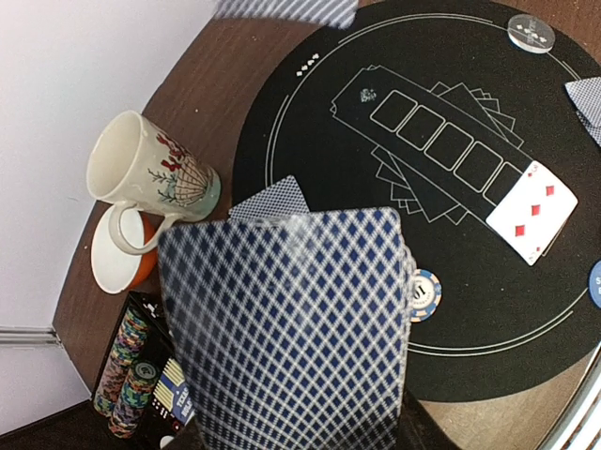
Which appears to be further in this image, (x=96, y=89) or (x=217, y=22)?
(x=217, y=22)

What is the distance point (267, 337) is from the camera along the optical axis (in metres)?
0.06

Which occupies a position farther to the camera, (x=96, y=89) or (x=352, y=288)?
(x=96, y=89)

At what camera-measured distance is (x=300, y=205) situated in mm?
321

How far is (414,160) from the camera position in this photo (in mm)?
293

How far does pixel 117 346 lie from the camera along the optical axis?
329 mm

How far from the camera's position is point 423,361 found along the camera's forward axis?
0.25m

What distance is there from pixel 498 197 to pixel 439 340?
14.2cm

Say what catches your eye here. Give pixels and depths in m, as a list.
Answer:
- small saucer [113,258]: 0.373 m

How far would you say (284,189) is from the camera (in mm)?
326

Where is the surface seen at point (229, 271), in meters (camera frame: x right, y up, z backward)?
(-0.017, -0.008, -0.064)

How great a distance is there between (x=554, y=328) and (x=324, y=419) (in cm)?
26.7

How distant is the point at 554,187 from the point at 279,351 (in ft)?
0.99

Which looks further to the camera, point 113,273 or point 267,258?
point 113,273

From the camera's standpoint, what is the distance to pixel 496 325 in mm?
238

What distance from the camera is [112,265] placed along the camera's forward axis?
367 millimetres

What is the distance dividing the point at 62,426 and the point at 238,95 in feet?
1.76

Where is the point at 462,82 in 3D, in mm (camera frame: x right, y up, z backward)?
(166, 164, -288)
